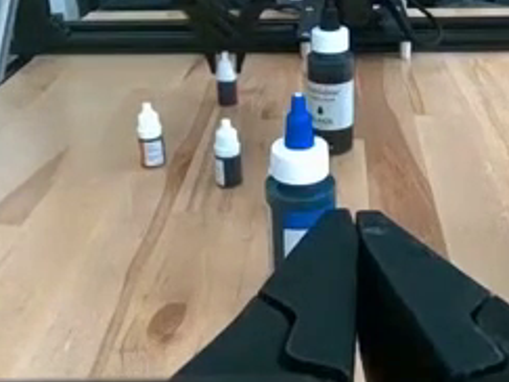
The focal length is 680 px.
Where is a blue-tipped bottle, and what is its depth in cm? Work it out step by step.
Position in the image: (298, 187)
Edge pixels: (267, 181), (329, 175)
Size in pixels = √((329 − 267)² + (181 − 175)²) = 62 px
Actual size ≈ 2.9 cm
Depth = focal length × actual size ÷ size in pixels = 680 × 2.9 ÷ 62 = 31.8 cm
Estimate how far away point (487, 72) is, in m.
0.684
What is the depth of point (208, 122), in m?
0.588
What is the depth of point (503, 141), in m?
0.537
